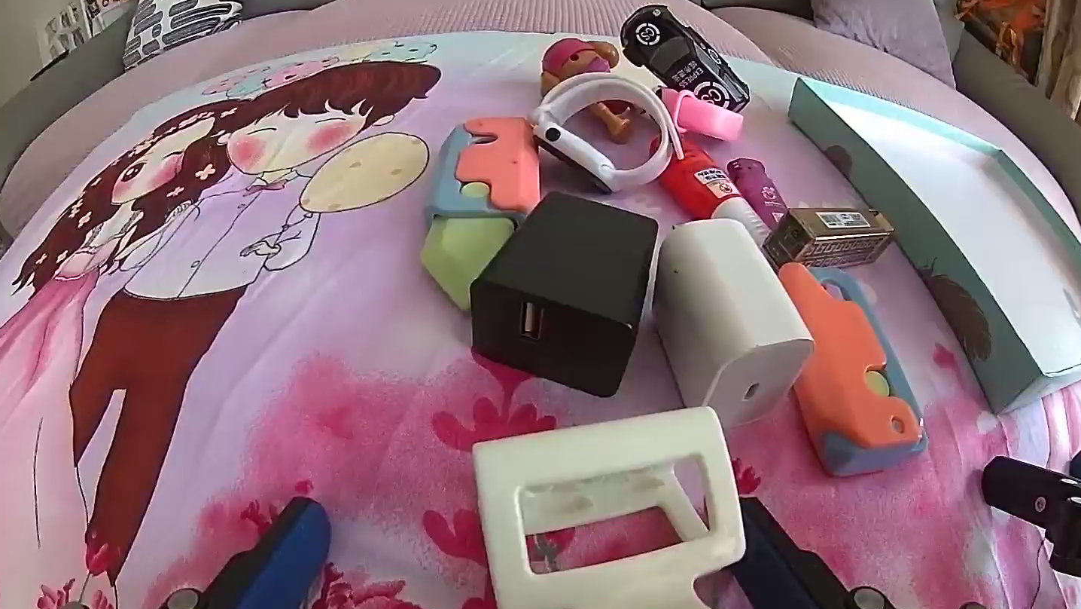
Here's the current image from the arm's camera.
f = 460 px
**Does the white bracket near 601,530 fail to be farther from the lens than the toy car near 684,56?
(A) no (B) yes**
B

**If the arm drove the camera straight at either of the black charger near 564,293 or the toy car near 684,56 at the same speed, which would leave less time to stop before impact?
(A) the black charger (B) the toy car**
A

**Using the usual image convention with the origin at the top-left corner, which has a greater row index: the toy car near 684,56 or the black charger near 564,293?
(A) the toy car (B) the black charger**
B

